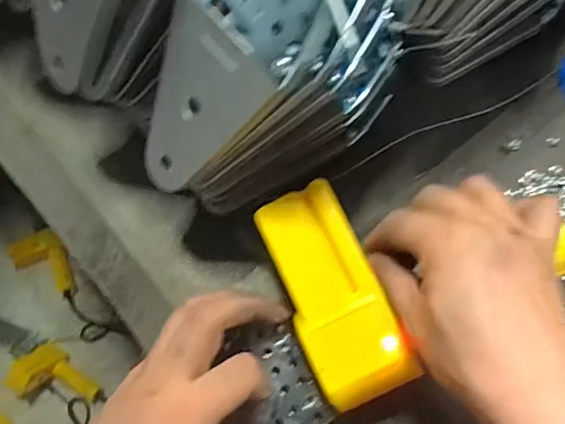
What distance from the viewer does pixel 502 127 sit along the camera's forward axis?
361mm

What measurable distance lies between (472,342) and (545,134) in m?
0.240

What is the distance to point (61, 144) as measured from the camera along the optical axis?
1.149 feet

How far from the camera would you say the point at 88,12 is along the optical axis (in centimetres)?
23.9

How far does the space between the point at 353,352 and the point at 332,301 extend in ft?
0.089

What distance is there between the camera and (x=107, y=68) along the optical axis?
10.63 inches

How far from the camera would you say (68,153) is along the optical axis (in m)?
0.347

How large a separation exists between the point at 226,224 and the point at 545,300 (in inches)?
7.63

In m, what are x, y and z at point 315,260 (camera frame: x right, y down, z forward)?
(0.018, 0.026, 0.255)

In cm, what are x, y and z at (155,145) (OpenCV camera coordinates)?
(-6.5, -3.3, 26.5)

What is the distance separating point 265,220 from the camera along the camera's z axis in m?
0.266

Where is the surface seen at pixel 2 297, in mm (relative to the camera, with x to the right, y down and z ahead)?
(-625, 195, 1144)

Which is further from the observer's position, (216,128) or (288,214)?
(288,214)

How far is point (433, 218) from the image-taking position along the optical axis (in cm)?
21.8

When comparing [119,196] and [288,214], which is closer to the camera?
[288,214]

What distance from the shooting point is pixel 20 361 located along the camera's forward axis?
101.4 cm

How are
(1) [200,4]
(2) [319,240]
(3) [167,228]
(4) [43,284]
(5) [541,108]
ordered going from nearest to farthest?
1. (1) [200,4]
2. (2) [319,240]
3. (3) [167,228]
4. (5) [541,108]
5. (4) [43,284]

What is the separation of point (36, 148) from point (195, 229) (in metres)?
0.127

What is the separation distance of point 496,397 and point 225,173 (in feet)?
0.576

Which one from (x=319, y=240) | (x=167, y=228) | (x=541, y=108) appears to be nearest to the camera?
(x=319, y=240)

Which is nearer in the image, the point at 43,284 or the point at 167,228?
the point at 167,228

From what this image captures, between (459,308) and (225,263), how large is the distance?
0.545 ft

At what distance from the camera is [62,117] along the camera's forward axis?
353mm
